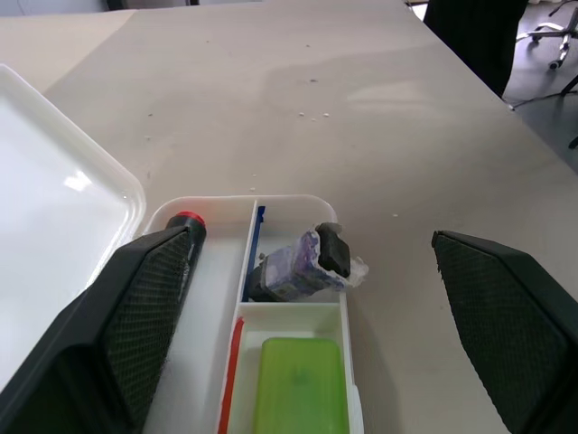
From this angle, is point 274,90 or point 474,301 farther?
point 274,90

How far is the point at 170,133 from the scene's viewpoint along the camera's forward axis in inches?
10.43

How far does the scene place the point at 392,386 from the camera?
0.123 m

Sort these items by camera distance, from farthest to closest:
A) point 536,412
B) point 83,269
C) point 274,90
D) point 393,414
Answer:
point 274,90 → point 83,269 → point 393,414 → point 536,412

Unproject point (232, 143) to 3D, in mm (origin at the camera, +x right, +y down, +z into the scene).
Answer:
(-40, -53, 249)

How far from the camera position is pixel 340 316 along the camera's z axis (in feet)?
0.443

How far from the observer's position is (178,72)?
354 millimetres

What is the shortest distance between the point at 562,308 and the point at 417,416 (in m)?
0.071

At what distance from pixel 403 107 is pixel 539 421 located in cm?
24.7

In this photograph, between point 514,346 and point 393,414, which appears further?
point 393,414

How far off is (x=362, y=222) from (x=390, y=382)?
81 millimetres

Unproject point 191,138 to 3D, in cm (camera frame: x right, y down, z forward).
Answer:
(-7.1, -5.8, 25.6)

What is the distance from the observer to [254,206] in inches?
6.86

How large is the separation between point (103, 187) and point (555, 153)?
0.262 metres

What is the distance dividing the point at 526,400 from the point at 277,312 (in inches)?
3.45

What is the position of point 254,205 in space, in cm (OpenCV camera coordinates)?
(-1.7, -0.6, 17.5)

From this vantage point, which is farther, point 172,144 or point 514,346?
point 172,144

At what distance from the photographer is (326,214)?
0.176 metres

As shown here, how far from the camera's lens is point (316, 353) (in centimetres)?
11.7

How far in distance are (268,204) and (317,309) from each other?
65 millimetres

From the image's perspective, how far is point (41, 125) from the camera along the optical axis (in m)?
0.157

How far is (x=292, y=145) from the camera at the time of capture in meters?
0.243

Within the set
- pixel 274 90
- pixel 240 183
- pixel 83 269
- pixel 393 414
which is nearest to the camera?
pixel 393 414
